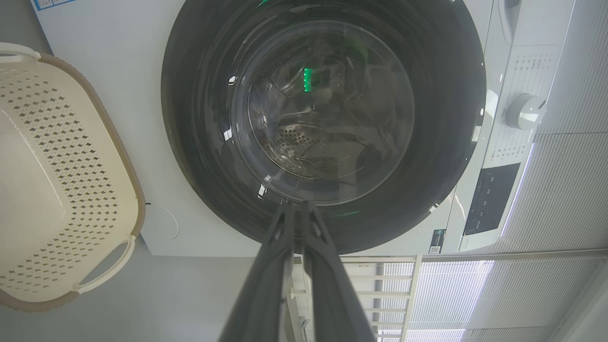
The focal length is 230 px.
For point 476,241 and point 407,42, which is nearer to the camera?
point 407,42

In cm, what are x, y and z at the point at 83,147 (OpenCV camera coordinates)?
(-36.9, -6.0, 36.8)

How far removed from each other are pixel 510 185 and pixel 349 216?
30.6 cm

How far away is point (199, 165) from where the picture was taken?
389 mm

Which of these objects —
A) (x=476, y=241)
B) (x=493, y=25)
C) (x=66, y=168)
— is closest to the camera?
(x=493, y=25)

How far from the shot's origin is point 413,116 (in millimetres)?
357

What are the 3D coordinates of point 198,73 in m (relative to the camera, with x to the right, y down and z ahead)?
(-0.158, -0.162, 0.334)

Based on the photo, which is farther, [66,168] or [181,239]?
[181,239]

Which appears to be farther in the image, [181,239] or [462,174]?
[181,239]

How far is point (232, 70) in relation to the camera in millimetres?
345

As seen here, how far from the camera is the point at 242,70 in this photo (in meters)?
0.350

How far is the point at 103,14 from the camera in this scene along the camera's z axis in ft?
1.088

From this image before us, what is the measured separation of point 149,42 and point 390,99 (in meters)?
0.385

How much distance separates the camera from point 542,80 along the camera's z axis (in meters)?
0.333

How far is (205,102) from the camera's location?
35.4cm

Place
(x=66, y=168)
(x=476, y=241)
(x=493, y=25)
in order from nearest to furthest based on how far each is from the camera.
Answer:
1. (x=493, y=25)
2. (x=66, y=168)
3. (x=476, y=241)

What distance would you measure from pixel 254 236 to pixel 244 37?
13.06 inches

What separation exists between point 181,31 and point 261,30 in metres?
0.109

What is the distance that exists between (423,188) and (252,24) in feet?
1.183

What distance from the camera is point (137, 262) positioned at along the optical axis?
0.551 meters

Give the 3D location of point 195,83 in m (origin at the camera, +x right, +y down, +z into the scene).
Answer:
(-0.164, -0.149, 0.340)

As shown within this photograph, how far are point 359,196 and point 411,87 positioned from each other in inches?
7.63

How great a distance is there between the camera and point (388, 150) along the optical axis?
1.268 feet
